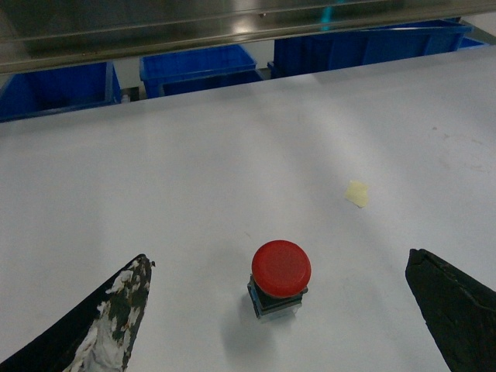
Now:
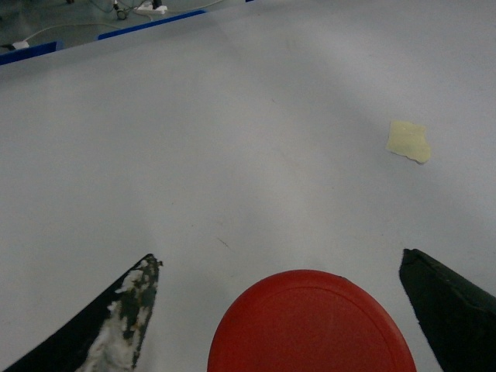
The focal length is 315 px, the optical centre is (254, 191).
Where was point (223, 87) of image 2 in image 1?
[254, 143]
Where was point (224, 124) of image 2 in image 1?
[253, 167]
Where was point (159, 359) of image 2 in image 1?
[212, 283]
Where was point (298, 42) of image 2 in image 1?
[305, 116]
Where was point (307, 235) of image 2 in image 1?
[290, 237]
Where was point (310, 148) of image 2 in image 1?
[300, 189]
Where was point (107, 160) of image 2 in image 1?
[184, 180]
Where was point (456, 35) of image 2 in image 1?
[406, 127]
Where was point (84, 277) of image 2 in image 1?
[174, 241]
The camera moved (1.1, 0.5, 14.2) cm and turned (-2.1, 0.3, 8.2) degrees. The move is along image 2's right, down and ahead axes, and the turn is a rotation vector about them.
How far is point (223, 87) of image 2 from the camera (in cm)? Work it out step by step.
In image 1: (254, 143)
Lens distortion: small
Corrected for the turn = (254, 143) rotated by (2.1, -0.3, -8.2) degrees = (245, 132)
Shift in y = 132 - 87 = 45 px
Pixels from centre = 132 - 191 = -59 px
Depth = (focal length * move down - pixels from centre * move ahead) / shift = (315 * 0.5 - (-59) * 14.2) / 45 = (157.5 - (-837.8)) / 45 = 995.3 / 45 = 22.1 cm
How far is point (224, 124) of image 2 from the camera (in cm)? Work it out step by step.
In image 1: (253, 167)
Lens distortion: small
Corrected for the turn = (253, 167) rotated by (2.1, -0.3, -8.2) degrees = (247, 156)
Shift in y = 156 - 124 = 32 px
Pixels from centre = 156 - 191 = -35 px
Depth = (focal length * move down - pixels from centre * move ahead) / shift = (315 * 0.5 - (-35) * 14.2) / 32 = (157.5 - (-497)) / 32 = 654.5 / 32 = 20.5 cm
